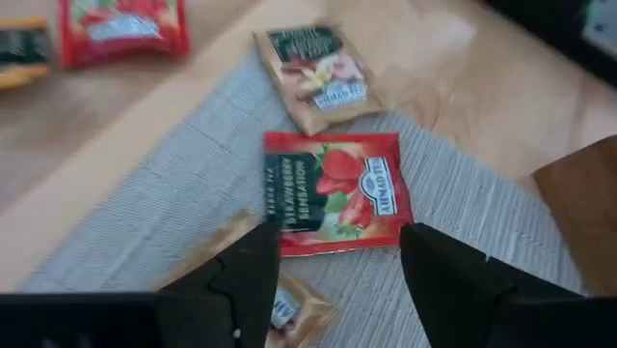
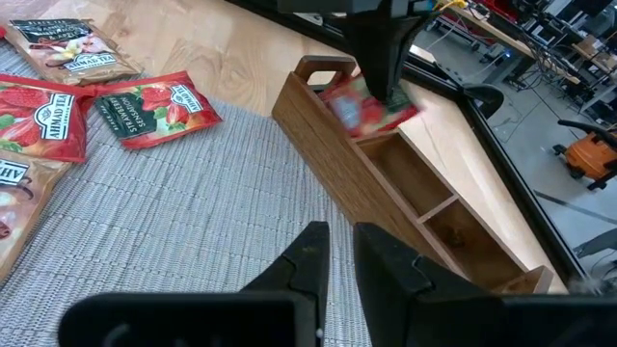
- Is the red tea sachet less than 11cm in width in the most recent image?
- Yes
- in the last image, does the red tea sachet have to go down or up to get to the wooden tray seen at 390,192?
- Down
